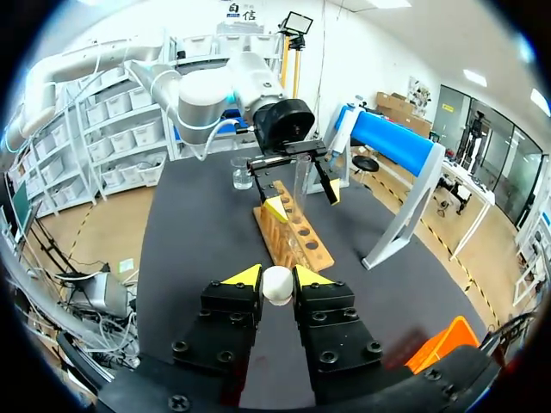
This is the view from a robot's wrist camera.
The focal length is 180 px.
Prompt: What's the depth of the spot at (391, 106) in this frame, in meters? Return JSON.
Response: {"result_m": 2.47}

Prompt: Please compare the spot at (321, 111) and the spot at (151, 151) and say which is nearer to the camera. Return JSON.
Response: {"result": "spot at (151, 151)"}

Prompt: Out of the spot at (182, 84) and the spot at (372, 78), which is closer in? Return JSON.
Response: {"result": "spot at (182, 84)"}

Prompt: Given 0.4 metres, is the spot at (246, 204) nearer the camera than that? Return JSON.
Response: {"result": false}

